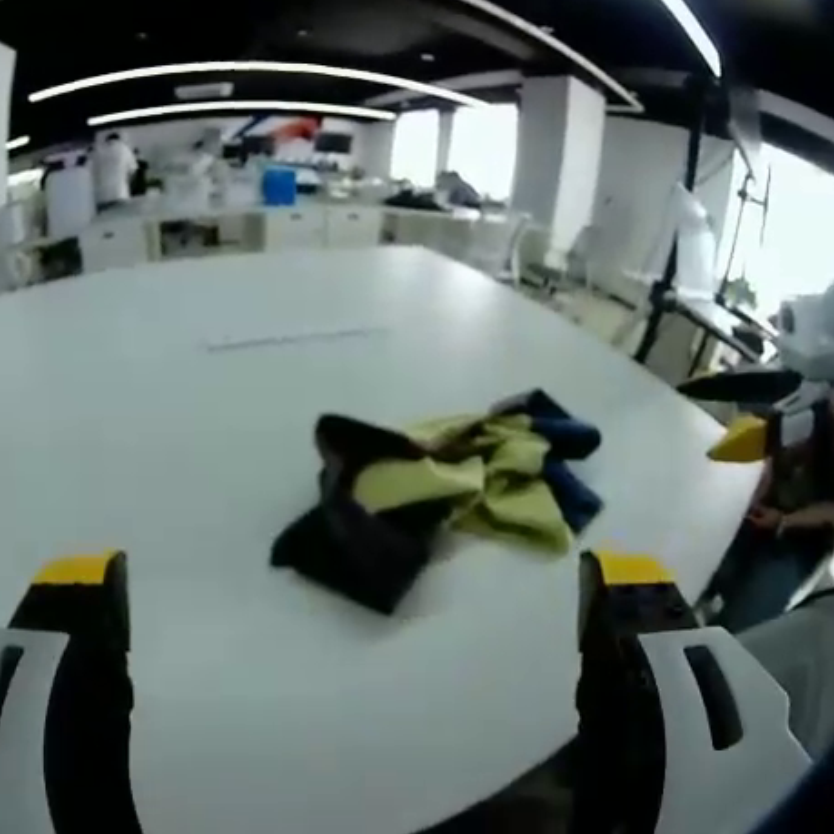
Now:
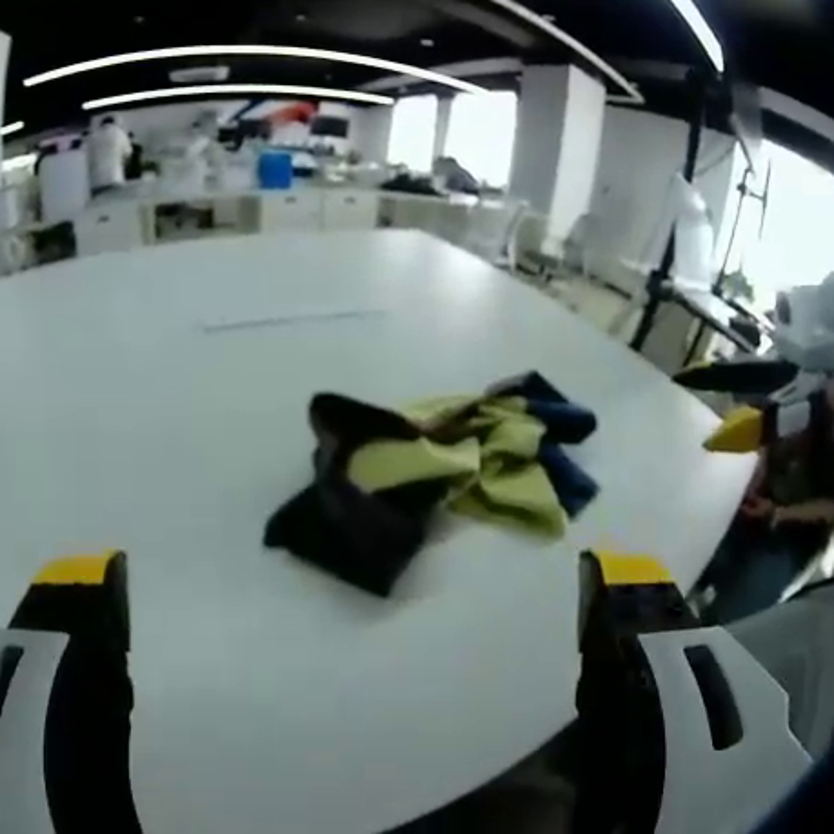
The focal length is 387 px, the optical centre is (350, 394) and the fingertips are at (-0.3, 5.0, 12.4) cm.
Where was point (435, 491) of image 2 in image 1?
[438, 511]
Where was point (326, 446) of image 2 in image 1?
[331, 467]
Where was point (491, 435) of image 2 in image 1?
[495, 453]
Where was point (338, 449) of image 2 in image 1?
[344, 470]
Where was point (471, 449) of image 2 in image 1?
[475, 468]
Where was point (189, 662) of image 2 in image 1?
[193, 675]
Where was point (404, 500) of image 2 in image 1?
[407, 520]
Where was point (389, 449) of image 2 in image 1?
[394, 469]
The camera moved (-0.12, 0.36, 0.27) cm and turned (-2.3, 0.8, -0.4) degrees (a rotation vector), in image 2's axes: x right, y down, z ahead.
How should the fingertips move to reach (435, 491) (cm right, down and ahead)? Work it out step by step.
In image 1: (438, 511)
Lens distortion: small
Without the rotation = (438, 511) rotated by (2.3, -0.8, 0.4) degrees = (431, 494)
Disparity in x = 431 - 435 = -4 px, too small to triangulate
Estimated depth ≈ 26.6 cm
Right of the camera ≈ 6.1 cm
Down from the camera ≈ 7.0 cm
Offset = (right, down, depth) - fingertips = (6.1, 7.0, 26.6) - (-0.3, 5.0, 12.4) = (6.4, 2.0, 14.2) cm
Would the fingertips close on that exact spot? no
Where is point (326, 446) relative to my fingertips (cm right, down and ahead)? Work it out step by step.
In image 1: (331, 467)
Lens distortion: small
Without the rotation = (331, 467) rotated by (2.3, -0.8, 0.4) degrees = (325, 451)
Disparity in y = 451 - 446 = 5 px, too small to triangulate
Estimated depth ≈ 25.6 cm
Right of the camera = (x - centre x) × depth / focal length = (326 - 350) × 25.6 / 387 = -1.6 cm
Down from the camera = (y - centre y) × depth / focal length = (446 - 394) × 25.6 / 387 = 3.4 cm
Offset = (right, down, depth) - fingertips = (-1.6, 3.4, 25.6) - (-0.3, 5.0, 12.4) = (-1.3, -1.6, 13.2) cm
Would the fingertips close on that exact spot? no
